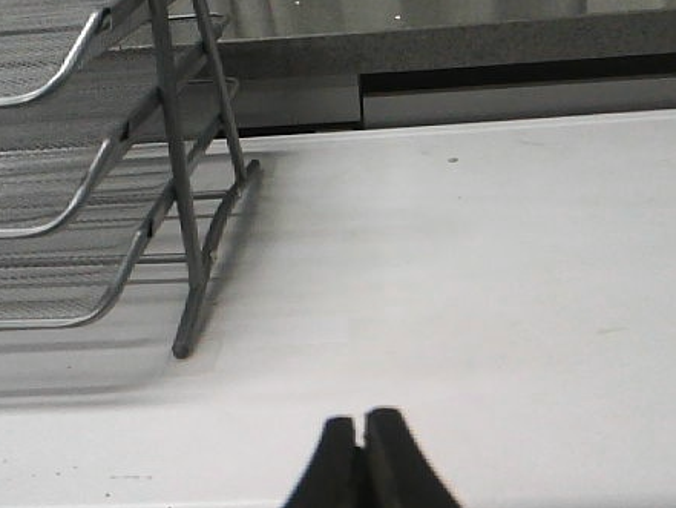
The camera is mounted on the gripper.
larger camera distance the spot at (479, 227) or the spot at (282, 468): The spot at (479, 227)
range the spot at (523, 422) to the spot at (40, 436): 236mm
distance camera to the spot at (414, 493): 87mm
the spot at (583, 266) distance from viewpoint: 475mm
the spot at (523, 422) camera depth: 353mm
